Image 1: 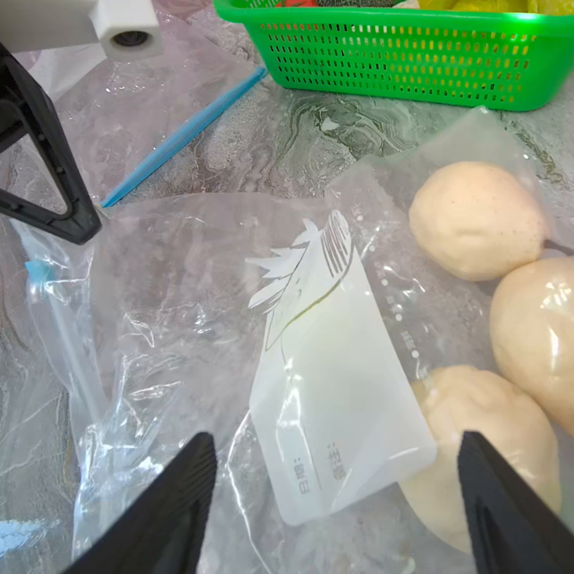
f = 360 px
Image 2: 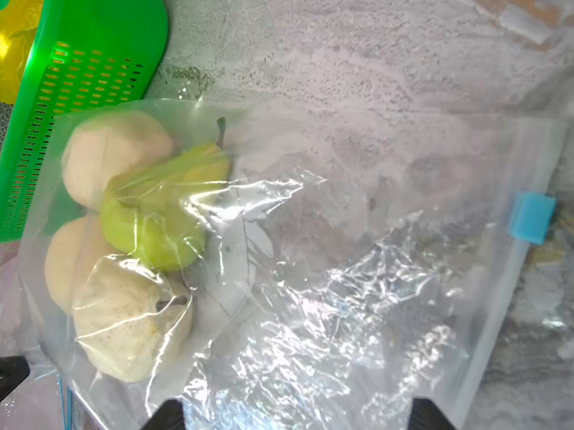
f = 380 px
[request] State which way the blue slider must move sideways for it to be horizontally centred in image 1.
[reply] right
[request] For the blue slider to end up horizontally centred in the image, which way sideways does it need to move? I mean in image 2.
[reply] left
